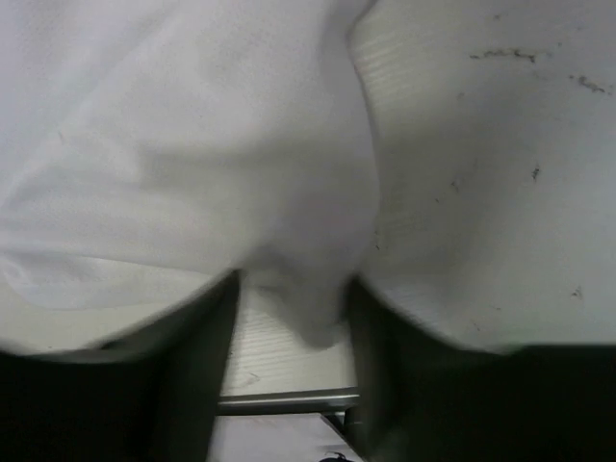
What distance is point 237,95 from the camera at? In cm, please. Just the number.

11

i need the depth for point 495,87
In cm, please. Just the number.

10

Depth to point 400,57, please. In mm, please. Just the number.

96

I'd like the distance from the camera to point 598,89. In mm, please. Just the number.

93

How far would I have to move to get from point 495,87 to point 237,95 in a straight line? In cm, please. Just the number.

7

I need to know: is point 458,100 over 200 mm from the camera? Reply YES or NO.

NO

